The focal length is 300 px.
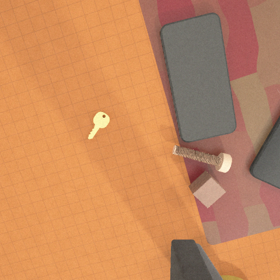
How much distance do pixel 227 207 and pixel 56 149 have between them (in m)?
0.233

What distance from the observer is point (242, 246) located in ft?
1.368

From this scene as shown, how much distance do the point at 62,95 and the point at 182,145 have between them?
0.161 m

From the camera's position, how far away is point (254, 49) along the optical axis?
0.361 meters

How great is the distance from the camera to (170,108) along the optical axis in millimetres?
372

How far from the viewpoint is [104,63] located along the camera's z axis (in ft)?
1.170

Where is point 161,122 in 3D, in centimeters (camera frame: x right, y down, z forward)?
(2.7, -2.1, 37.5)

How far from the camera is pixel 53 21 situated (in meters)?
0.343

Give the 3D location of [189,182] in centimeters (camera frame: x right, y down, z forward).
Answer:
(6.3, 5.4, 39.4)

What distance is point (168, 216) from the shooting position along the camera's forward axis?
0.403 meters

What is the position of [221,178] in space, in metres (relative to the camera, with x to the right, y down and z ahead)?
(0.104, 0.049, 0.394)

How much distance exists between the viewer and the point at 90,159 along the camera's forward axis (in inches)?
15.02

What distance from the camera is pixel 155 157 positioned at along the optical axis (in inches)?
15.15

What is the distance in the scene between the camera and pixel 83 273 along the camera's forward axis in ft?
1.366
